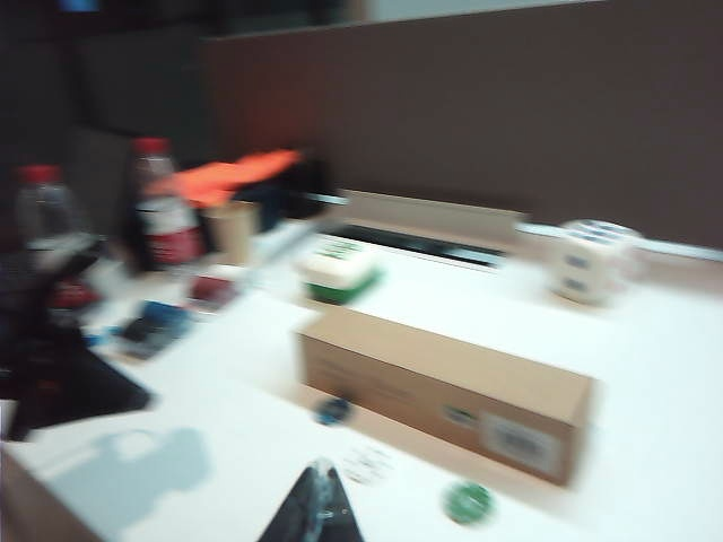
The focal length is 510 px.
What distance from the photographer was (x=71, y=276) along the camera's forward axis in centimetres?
32.9

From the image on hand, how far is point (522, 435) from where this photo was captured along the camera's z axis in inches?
16.25

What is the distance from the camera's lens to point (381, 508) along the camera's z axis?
1.348 feet

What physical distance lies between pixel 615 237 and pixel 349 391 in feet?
1.208

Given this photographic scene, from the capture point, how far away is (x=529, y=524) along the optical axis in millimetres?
385

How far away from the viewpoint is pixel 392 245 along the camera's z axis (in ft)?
2.830

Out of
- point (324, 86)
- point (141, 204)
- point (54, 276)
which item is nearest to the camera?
point (54, 276)

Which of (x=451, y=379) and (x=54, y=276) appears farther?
(x=451, y=379)

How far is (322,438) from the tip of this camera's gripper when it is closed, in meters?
0.410

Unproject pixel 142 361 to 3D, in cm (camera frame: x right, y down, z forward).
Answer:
(-27.8, 11.4, 63.6)

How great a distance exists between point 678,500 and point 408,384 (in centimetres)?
22.4

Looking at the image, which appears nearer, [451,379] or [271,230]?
[451,379]

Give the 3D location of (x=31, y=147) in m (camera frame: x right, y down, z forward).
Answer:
(-1.722, -0.624, 2.634)

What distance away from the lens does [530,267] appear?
742 millimetres

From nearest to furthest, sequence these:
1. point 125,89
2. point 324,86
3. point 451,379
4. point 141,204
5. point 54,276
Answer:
point 54,276, point 451,379, point 141,204, point 324,86, point 125,89

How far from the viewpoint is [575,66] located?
683 mm

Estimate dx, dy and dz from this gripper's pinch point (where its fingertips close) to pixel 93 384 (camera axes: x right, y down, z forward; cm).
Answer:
(-18.8, 4.5, 27.4)

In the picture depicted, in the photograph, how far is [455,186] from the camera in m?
0.879

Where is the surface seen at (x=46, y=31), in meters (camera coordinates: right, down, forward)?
(-1.625, -1.207, 2.596)

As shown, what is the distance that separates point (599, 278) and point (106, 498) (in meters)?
0.561

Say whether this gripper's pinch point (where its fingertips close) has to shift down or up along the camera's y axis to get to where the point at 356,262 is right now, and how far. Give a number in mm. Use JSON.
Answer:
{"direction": "up", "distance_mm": 47}

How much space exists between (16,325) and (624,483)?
45.8cm

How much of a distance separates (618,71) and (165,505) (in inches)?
27.60

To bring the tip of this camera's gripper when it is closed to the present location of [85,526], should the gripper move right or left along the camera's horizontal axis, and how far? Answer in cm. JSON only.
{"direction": "left", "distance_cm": 22.8}

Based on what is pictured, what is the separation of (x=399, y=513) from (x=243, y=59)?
3.015ft

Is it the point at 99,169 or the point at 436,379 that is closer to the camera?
the point at 436,379

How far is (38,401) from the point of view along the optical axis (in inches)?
12.99
